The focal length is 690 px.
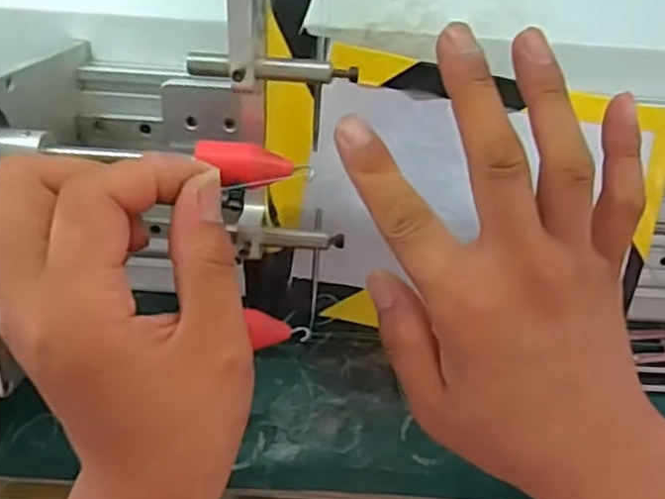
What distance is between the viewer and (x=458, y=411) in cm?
28.8

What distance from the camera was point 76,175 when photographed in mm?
252

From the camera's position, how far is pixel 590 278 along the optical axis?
0.921 ft

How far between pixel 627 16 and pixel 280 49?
20.0 cm

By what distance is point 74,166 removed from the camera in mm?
254

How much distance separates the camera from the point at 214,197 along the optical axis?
272 mm

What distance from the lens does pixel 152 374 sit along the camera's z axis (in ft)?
0.82

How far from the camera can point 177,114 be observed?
367 millimetres

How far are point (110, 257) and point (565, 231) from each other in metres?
0.17

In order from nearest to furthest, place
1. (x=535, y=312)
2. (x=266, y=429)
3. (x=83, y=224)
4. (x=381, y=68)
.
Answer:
(x=83, y=224)
(x=535, y=312)
(x=381, y=68)
(x=266, y=429)

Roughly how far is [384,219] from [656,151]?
164 millimetres

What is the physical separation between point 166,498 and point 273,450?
0.17 metres

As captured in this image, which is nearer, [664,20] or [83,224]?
[83,224]

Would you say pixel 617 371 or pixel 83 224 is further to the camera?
pixel 617 371

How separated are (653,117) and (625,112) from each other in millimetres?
82

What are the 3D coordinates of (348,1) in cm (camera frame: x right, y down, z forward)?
(1.0, -13.7, 38.4)

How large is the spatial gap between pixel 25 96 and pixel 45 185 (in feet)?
0.34

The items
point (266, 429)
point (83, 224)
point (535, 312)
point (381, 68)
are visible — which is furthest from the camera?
point (266, 429)

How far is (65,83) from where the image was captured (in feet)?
1.24

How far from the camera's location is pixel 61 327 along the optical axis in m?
0.24

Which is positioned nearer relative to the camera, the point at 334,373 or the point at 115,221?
the point at 115,221

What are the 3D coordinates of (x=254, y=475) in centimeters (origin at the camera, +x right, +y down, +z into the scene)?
(-4.6, 13.8, 42.7)

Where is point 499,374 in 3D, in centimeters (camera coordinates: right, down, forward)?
(6.8, 5.1, 27.7)
